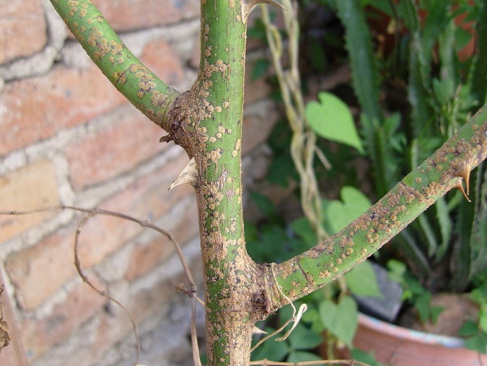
Question: Work out how long the green leaf at (332, 120) is. No need to be exact.
Answer: It measures roughly 5cm.

Question: How far is the brown dried twig at (309, 362) located from the green leaf at (332, 120)? No need to be exact.
Answer: Looks like 22cm.

Question: Tell me which of the brown dried twig at (309, 362) and the green leaf at (332, 120) is more distant from the lens.
Answer: The green leaf.

